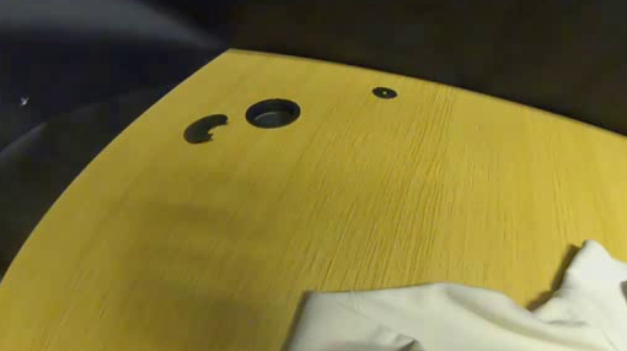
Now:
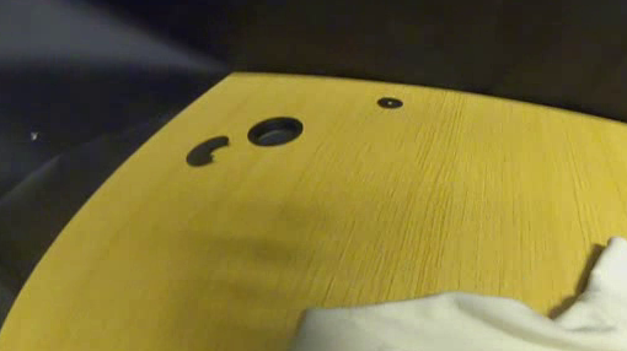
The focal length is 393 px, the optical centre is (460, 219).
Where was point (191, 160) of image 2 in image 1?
[188, 136]
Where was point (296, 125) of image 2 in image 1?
[293, 108]
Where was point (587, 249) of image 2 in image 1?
[563, 249]
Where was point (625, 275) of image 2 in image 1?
[596, 276]
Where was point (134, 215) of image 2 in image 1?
[129, 190]
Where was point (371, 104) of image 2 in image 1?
[367, 93]
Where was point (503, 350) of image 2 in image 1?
[488, 338]
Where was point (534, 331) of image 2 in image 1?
[516, 322]
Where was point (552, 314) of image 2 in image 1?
[531, 308]
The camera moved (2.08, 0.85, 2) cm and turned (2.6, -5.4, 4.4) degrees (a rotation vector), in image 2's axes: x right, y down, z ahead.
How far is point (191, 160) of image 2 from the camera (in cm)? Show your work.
In image 1: (188, 136)
Lens distortion: too large to triangulate
Estimated depth ≈ 30.4 cm
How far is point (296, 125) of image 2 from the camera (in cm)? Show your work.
In image 1: (293, 108)
Lens distortion: too large to triangulate
Estimated depth ≈ 35.7 cm
